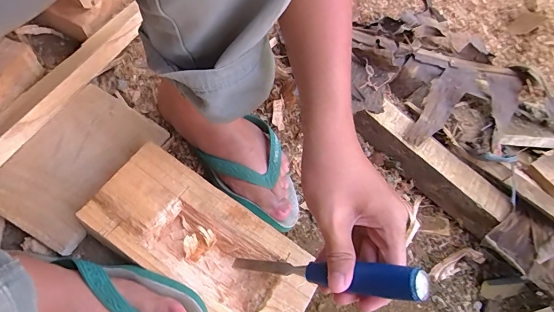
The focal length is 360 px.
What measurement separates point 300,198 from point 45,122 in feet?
1.127

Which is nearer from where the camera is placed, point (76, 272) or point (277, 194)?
point (76, 272)

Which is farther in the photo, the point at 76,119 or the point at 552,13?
the point at 552,13

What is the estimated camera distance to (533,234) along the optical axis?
0.477m

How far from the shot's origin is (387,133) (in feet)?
1.610

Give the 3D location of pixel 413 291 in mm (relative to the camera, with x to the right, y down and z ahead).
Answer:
(93, 93, 246)

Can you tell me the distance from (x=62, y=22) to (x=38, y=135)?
195 millimetres

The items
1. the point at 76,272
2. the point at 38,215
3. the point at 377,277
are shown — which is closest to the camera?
the point at 377,277

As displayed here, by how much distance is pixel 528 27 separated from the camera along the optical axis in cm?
66.1

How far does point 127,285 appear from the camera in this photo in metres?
0.358

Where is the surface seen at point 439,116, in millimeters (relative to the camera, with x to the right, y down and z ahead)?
(229, -56, 506)

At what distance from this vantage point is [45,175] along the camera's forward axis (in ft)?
1.401

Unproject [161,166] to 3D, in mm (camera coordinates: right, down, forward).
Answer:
(-138, 13, 429)

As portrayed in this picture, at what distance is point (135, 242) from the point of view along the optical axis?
38.0cm

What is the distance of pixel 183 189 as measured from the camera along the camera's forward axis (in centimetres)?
42.0

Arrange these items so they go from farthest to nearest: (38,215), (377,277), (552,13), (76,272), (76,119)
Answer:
(552,13)
(76,119)
(38,215)
(76,272)
(377,277)

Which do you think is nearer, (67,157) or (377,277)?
(377,277)

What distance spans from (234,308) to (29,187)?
0.277m

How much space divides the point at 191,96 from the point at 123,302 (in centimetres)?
20.4

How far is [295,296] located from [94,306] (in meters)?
0.198

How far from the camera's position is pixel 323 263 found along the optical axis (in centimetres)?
31.8

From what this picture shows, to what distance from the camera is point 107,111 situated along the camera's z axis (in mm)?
481

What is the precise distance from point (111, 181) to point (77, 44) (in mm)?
277
